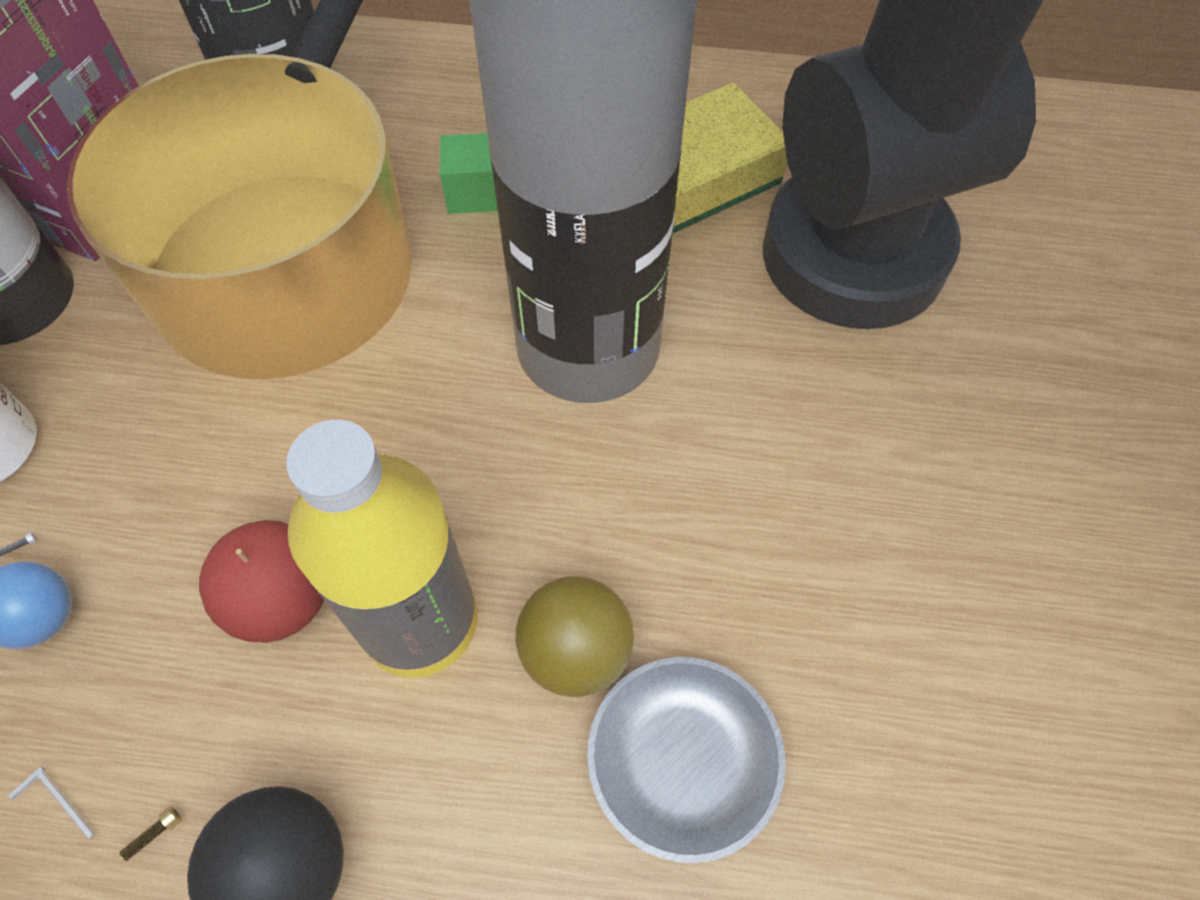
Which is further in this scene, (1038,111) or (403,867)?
(1038,111)

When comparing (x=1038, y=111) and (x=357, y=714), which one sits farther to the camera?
(x=1038, y=111)

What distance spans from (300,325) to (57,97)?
0.192 m

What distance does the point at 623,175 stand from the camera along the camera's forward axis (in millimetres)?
376

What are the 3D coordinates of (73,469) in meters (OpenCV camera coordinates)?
(-0.296, 0.011, 0.505)

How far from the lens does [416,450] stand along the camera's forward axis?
51.2 cm

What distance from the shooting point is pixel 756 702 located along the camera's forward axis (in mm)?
428

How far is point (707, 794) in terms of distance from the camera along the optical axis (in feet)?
1.375

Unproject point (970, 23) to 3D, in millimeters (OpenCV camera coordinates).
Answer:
(159, -184, 388)

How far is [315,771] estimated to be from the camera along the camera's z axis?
1.402ft

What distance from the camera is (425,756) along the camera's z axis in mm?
431

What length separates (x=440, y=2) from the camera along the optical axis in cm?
172.3

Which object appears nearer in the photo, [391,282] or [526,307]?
[526,307]

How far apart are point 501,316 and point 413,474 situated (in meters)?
0.224

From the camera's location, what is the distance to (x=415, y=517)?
1.124 feet

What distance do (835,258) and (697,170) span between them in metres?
0.105

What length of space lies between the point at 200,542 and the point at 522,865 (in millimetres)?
239
